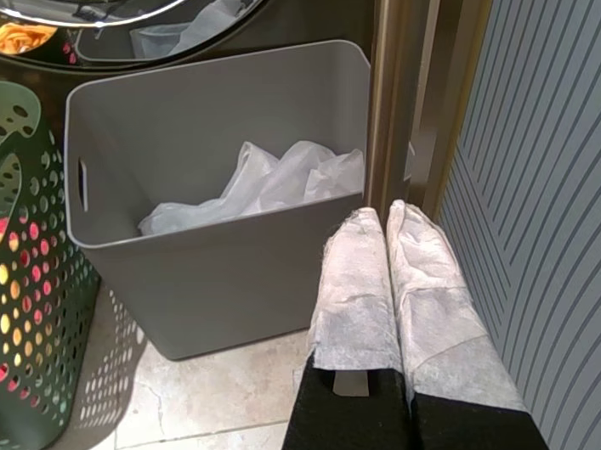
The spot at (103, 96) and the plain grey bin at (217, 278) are 274 mm apart.
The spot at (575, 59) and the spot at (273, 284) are 475 mm apart.
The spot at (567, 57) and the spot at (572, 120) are 29 mm apart.
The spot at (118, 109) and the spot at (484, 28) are 518 mm apart.
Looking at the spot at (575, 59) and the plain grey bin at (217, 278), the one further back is the plain grey bin at (217, 278).
